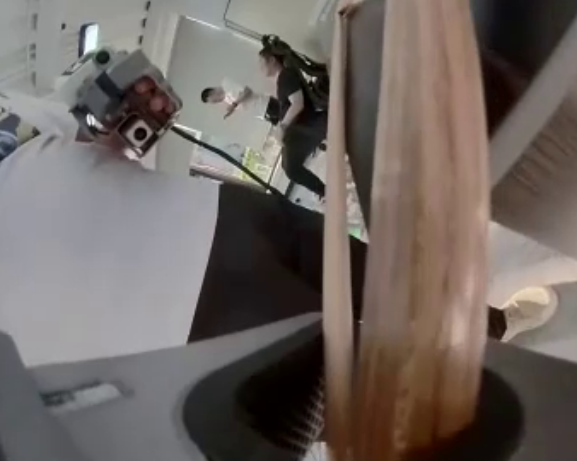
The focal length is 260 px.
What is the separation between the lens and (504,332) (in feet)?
1.743

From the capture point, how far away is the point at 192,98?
3562 mm

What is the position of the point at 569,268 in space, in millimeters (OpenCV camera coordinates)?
(691, 138, 417)

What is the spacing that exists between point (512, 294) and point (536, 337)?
0.496 ft

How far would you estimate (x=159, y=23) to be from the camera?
2.892m

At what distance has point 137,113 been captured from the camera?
28.9 centimetres

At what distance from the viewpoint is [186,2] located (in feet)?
8.662

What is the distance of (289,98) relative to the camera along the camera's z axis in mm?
1875

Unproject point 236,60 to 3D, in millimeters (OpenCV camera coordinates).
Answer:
(-798, -2180, 3034)

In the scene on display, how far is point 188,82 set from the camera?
3.407m

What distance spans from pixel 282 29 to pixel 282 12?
206 millimetres

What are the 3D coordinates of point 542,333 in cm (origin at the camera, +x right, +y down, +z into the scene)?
(62.1, 30.8, 45.5)

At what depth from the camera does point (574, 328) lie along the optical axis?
37.1 centimetres

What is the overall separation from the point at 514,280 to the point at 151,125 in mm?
934

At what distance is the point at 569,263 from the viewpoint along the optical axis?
420 mm
